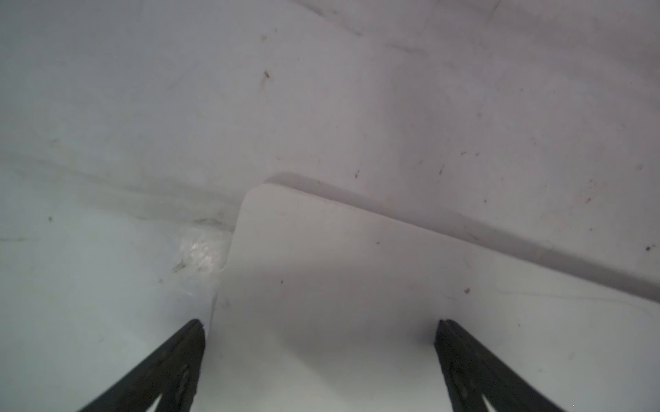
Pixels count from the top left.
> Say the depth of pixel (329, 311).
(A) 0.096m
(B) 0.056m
A
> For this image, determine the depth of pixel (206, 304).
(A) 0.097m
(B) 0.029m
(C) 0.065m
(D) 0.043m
A
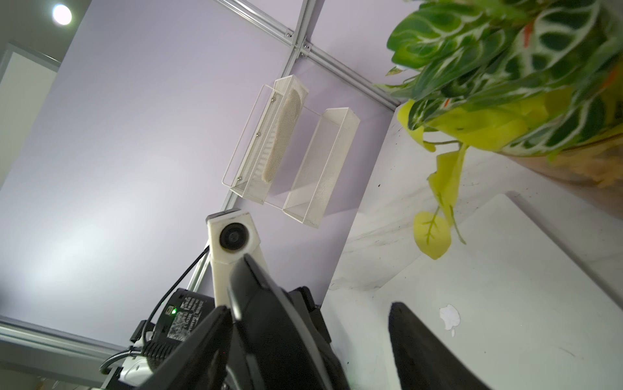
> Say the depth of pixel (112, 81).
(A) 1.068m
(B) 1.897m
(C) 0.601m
C
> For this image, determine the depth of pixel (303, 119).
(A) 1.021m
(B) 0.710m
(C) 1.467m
B
